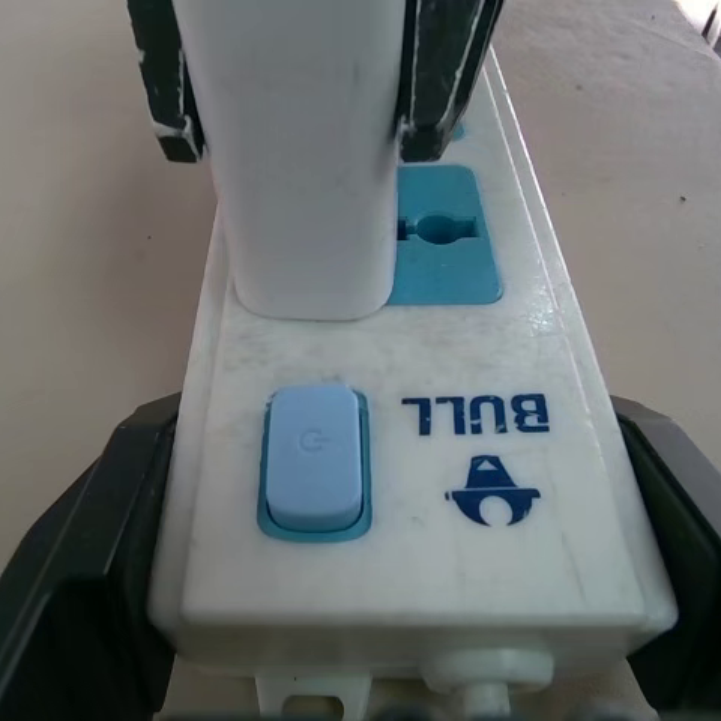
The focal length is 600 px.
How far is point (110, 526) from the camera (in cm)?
6.5
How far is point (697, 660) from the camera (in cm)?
6.4
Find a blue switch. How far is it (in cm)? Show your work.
Location: (313, 499)
Edge pixels: (314, 385), (314, 541)
Size in pixels = 541 - 385 = 156 px
Actual size ≈ 1.9 cm
Depth = focal length · actual size / size in pixels = 600 · 1.9 / 156 = 7.3 cm
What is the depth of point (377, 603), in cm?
6.5
